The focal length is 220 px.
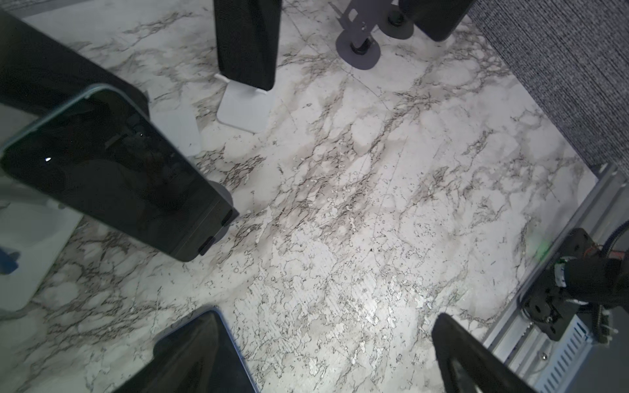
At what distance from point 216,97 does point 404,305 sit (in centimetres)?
38.8

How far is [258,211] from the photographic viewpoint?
29.6 centimetres

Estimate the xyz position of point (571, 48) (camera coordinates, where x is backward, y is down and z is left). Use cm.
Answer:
(-44.8, -29.4, -50.4)

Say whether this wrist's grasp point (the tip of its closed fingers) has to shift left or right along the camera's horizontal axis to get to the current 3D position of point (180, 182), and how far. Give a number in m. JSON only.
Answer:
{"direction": "left", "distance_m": 0.122}

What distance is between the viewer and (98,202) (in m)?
0.15

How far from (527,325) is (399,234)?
24.2 cm

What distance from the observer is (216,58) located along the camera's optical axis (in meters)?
0.34

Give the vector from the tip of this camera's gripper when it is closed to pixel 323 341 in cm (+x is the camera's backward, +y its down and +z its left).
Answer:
(-18.0, 11.2, 0.0)

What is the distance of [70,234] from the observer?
0.24m

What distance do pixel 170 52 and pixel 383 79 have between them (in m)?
0.34

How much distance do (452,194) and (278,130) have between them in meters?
0.30

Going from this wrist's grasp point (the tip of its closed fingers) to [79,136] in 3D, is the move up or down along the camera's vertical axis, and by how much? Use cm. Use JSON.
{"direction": "up", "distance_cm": 8.7}

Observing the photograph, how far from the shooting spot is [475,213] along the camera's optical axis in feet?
1.21

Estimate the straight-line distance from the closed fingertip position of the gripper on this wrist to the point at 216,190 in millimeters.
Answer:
175

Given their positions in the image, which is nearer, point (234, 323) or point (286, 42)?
point (234, 323)

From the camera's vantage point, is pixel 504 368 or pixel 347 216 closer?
pixel 504 368

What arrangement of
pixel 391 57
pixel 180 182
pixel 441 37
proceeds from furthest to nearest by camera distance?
pixel 391 57 > pixel 441 37 > pixel 180 182

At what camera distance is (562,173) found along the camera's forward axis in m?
0.44

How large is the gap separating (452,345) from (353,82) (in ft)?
1.27

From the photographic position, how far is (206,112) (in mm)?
312

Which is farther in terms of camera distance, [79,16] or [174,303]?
[79,16]

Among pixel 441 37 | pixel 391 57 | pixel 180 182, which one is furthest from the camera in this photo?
pixel 391 57

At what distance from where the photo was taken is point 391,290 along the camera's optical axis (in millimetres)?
308

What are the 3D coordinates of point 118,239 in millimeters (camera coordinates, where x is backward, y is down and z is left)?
(-255, 41, 239)

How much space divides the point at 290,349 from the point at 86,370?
205 millimetres

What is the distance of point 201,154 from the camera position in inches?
11.72

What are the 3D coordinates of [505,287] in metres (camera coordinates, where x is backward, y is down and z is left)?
(-0.349, 0.126, -0.287)
